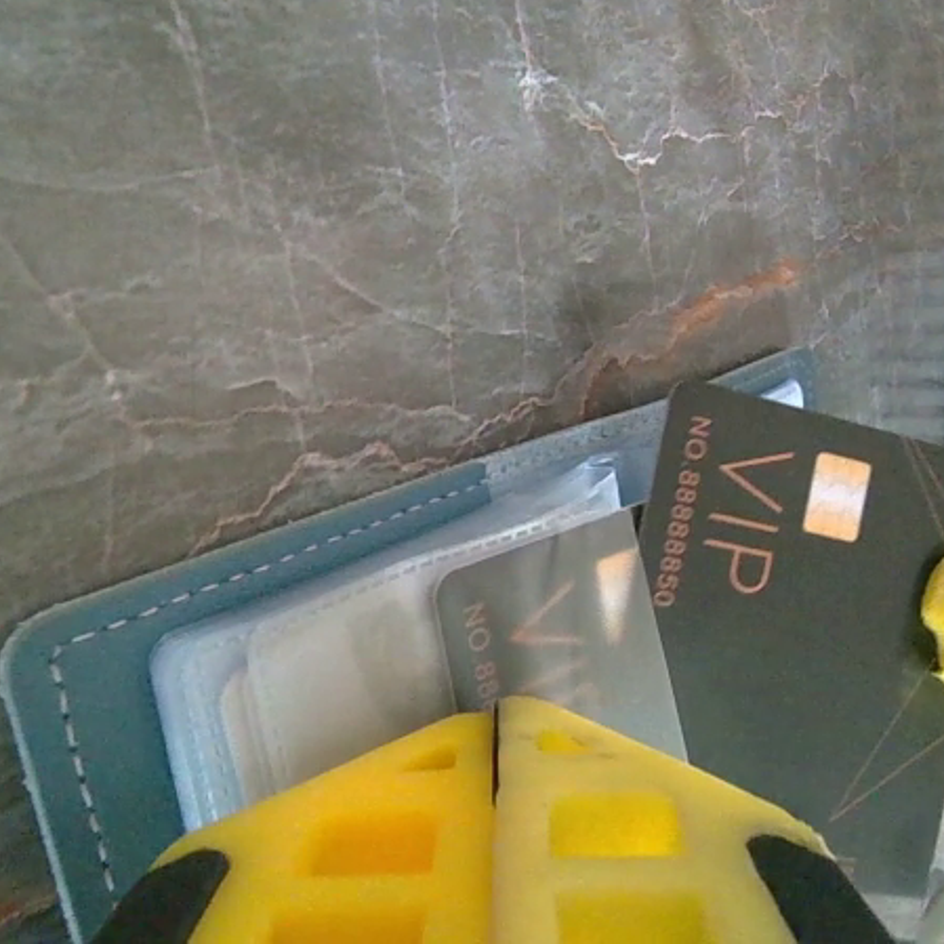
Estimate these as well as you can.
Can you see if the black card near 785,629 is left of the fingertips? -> no
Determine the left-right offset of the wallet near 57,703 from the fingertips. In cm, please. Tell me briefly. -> Best guess: 4.0 cm to the left.
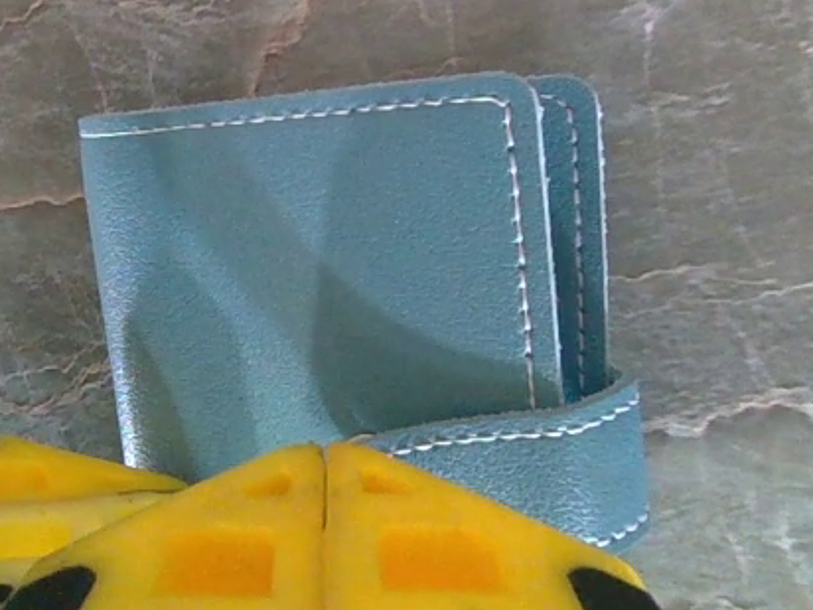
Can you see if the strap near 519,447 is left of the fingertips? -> no
